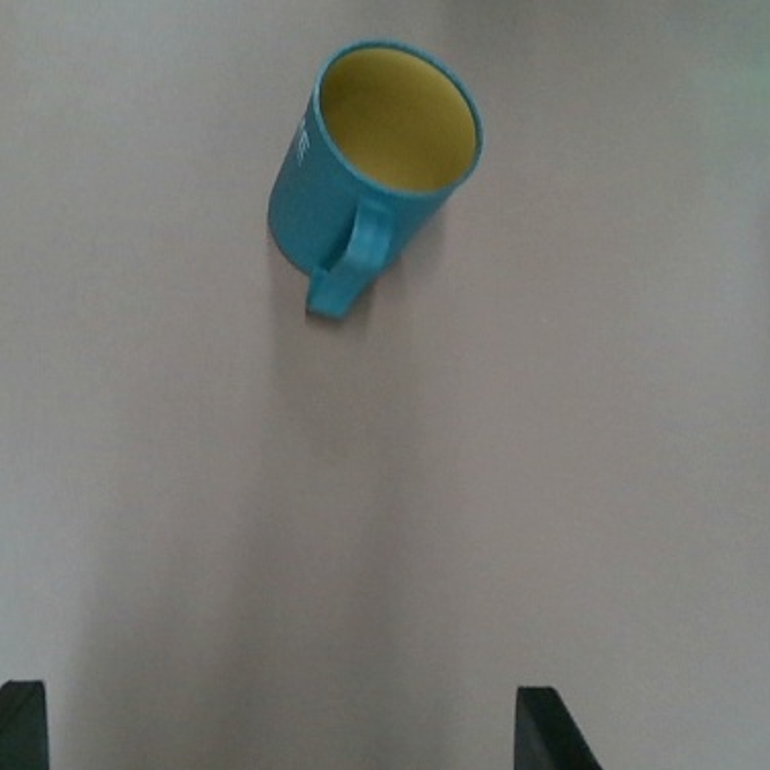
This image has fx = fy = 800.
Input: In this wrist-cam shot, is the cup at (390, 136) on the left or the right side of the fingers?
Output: right
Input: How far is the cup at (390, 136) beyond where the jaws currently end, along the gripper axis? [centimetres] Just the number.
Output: 24.6
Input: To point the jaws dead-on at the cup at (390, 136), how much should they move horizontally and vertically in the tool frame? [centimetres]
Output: right 3.8, up 17.3
